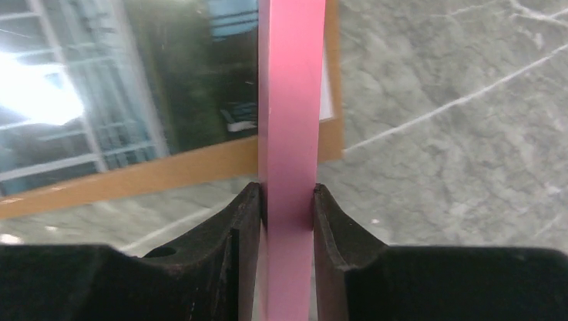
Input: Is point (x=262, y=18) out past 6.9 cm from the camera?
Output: yep
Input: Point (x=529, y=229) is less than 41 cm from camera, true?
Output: yep
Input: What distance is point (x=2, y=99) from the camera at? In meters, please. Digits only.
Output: 0.123
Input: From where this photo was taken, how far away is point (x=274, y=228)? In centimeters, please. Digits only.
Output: 13.9
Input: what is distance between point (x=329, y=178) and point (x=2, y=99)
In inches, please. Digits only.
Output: 5.4
